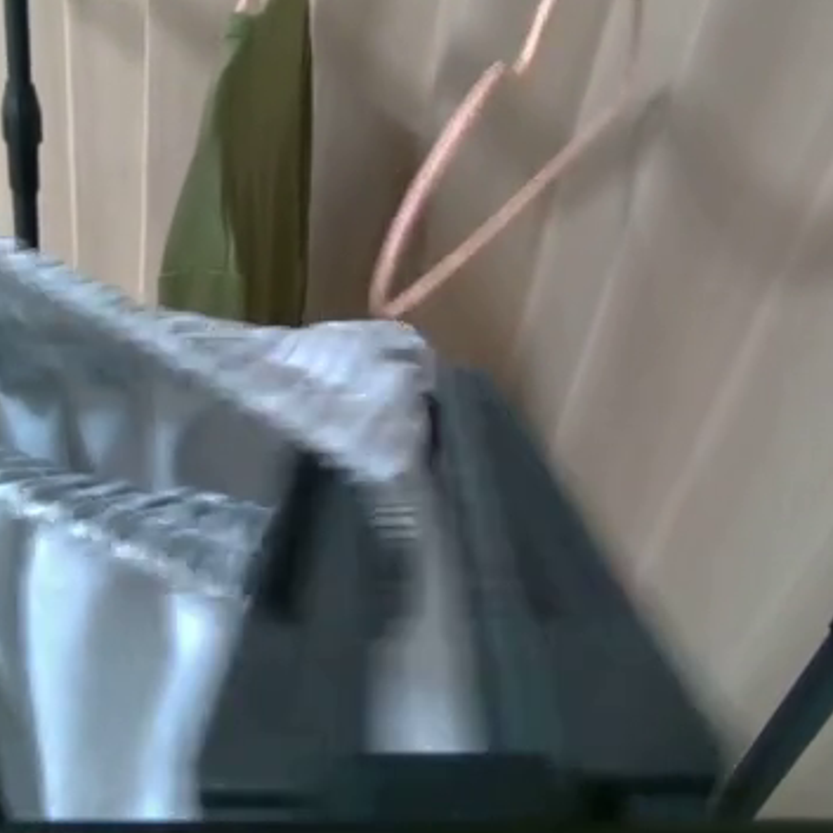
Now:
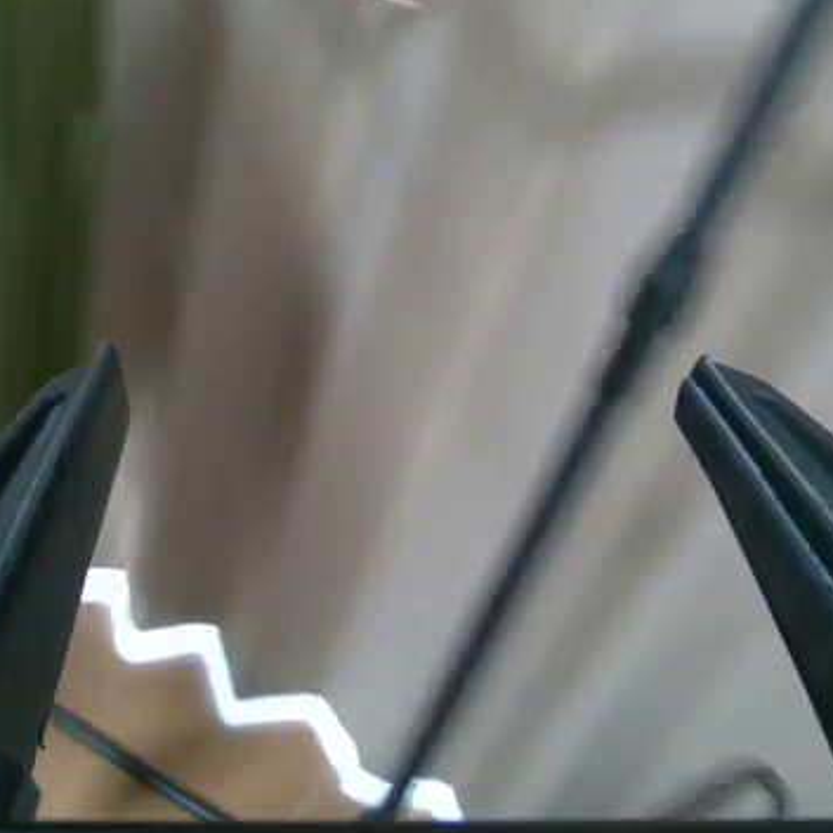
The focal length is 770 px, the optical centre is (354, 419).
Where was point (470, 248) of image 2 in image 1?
[676, 394]
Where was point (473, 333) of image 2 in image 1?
[679, 476]
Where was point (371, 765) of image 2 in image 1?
out of view
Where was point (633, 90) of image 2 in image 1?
out of view
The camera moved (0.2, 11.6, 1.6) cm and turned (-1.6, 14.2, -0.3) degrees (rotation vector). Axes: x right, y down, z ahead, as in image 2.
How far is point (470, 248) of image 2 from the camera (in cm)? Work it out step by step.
In image 1: (676, 394)
Lens distortion: small
Without the rotation = (676, 394) rotated by (1.6, -14.2, 0.3) degrees = (469, 376)
Shift in y = 376 - 248 = 128 px
Pixels from centre = 376 - 419 = -43 px
Depth = (focal length * move down - pixels from centre * move ahead) / shift = (770 * 11.6 - (-43) * 1.6) / 128 = (8932 - (-68.8)) / 128 = 9000.8 / 128 = 70.3 cm
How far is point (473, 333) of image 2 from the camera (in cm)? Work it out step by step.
In image 1: (679, 476)
Lens distortion: small
Without the rotation = (679, 476) rotated by (1.6, -14.2, 0.3) degrees = (471, 452)
Shift in y = 452 - 333 = 119 px
Pixels from centre = 452 - 419 = 33 px
Depth = (focal length * move down - pixels from centre * move ahead) / shift = (770 * 11.6 - 33 * 1.6) / 119 = (8932 - 52.8) / 119 = 8879.2 / 119 = 74.6 cm
